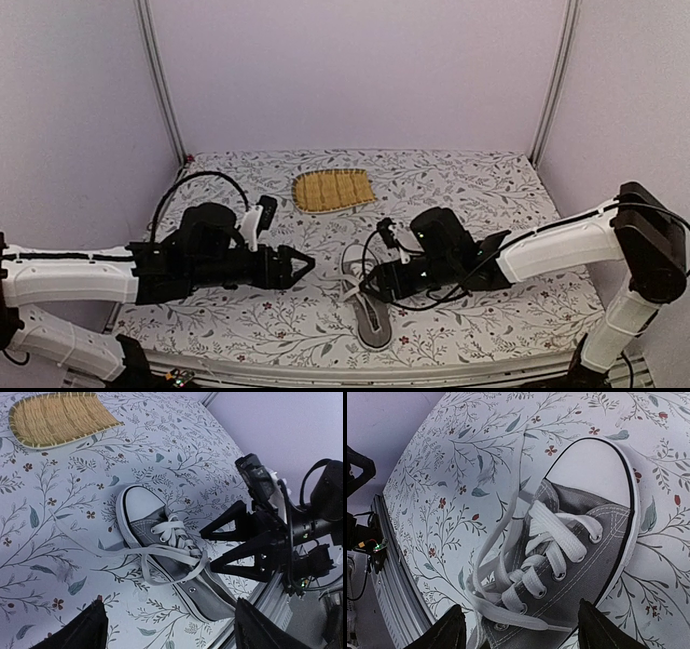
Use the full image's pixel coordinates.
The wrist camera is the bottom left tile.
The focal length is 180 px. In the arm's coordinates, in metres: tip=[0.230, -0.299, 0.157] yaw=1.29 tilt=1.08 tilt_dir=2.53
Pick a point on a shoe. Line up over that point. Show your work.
Shoe: at (161, 536)
Going straight down, the gripper lands at: (109, 611)
Gap right in the image: about 0.046 m
Gap up in the image: about 0.098 m
Image right, in the arm's axes = (cos(yaw), sin(yaw)) = (cos(1.29), sin(1.29)) = (0.277, 0.961)
Image up, in the arm's axes = (-sin(yaw), cos(yaw)) = (-0.961, 0.277)
Move = gap right * image right + gap up * image up = 0.046 * (0.277, 0.961) + 0.098 * (-0.961, 0.277) = (-0.081, 0.071) m
New position = tip + move = (0.230, -0.299) + (-0.081, 0.071) = (0.149, -0.228) m
Distance to move = sqrt((-0.081)^2 + 0.071^2) = 0.108 m
Lined up to begin with (within 0.02 m)? 0.108 >= 0.02, so no
